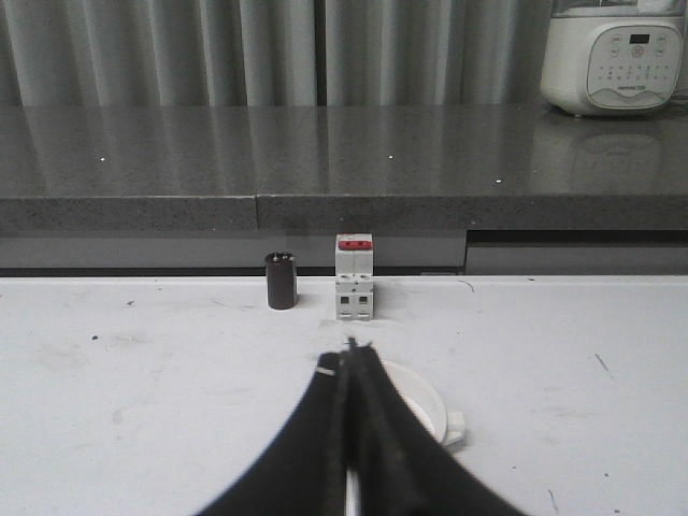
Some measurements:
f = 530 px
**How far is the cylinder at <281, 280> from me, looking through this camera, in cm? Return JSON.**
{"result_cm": 51.7}

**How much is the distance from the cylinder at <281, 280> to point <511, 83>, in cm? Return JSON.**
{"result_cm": 89.8}

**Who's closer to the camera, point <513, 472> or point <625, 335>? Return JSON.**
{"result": "point <513, 472>"}

